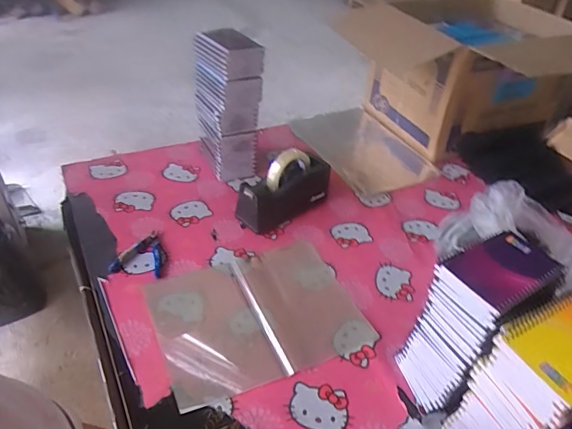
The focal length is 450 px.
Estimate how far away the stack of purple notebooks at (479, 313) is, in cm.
60.3
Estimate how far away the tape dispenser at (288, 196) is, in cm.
90.2
